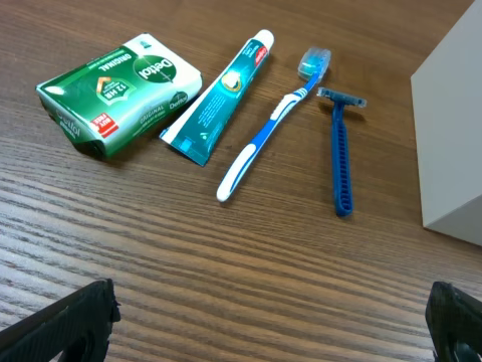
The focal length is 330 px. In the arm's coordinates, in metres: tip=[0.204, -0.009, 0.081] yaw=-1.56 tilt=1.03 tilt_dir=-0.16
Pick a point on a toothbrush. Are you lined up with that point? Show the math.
Toothbrush: pixel (313, 65)
Where the gripper would land if lowered straight down: (219, 334)
Offset right in the picture: about 0.062 m
Offset up in the picture: about 0.223 m
Picture right, in the arm's axes = (cos(yaw), sin(yaw)) = (cos(-1.56), sin(-1.56)) = (0.011, -1.000)
Picture up, in the arm's axes = (-sin(yaw), cos(yaw)) = (1.000, 0.011)
Move = offset right * picture right + offset up * picture up = 0.062 * (0.011, -1.000) + 0.223 * (1.000, 0.011) = (0.224, -0.060) m
Goal = tip + move = (0.204, -0.009) + (0.224, -0.060) = (0.428, -0.069) m
Length of the move = sqrt(0.224^2 + (-0.060)^2) = 0.232 m
Lined up (within 0.02 m)? 0.232 >= 0.02, so no
